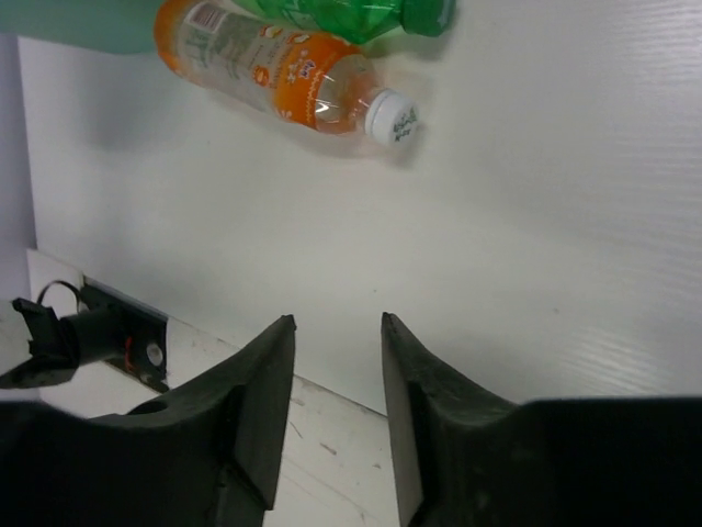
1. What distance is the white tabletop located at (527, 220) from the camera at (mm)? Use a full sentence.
The white tabletop located at (527, 220) is at a depth of 243mm.
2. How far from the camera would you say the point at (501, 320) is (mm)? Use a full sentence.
Measured from the camera, the point at (501, 320) is 260mm away.
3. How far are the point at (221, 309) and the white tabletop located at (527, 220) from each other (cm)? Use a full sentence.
Taking depth into account, the point at (221, 309) and the white tabletop located at (527, 220) are 29cm apart.
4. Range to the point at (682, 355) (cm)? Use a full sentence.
Along the camera's viewing axis, the point at (682, 355) is 21cm out.
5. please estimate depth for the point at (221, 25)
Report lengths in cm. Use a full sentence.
Along the camera's viewing axis, the point at (221, 25) is 27cm out.
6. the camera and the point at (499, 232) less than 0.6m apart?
yep
